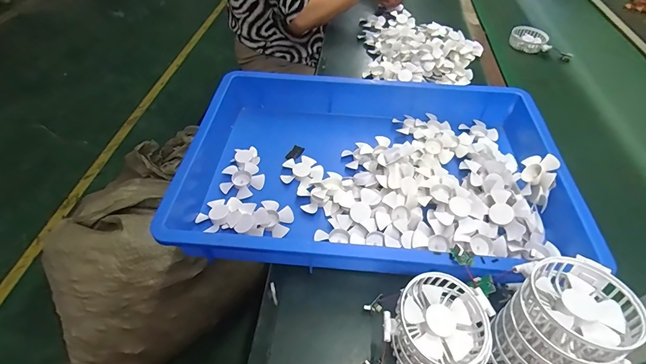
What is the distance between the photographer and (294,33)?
2.920 ft

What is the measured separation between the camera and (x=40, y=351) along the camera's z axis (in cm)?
103.1

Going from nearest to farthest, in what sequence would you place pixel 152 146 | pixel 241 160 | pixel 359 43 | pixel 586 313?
pixel 586 313 < pixel 241 160 < pixel 359 43 < pixel 152 146

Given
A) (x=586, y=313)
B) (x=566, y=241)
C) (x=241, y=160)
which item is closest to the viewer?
(x=586, y=313)

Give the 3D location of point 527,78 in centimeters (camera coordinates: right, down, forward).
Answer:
(46.5, -23.5, 77.4)

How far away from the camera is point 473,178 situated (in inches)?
20.25

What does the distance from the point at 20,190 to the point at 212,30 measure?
4.288 feet

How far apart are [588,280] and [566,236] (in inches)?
6.43

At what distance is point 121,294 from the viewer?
82.9cm

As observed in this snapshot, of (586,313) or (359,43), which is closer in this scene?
(586,313)

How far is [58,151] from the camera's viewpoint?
1.442 m

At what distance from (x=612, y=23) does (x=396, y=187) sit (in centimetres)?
90.6

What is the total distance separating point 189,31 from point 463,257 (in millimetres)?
2133

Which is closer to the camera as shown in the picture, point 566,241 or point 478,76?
point 566,241

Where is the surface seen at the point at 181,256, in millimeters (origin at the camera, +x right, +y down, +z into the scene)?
(-358, 189, 861)

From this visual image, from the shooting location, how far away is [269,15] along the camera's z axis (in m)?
0.910

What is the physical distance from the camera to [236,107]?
64.5cm

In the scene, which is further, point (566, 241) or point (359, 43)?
point (359, 43)

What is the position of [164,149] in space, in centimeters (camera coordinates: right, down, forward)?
(-44.7, -9.1, 95.9)

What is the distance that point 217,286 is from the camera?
0.906m

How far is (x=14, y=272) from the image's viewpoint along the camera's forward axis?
1104mm

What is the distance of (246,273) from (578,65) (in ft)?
3.211

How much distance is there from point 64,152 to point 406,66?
1474mm
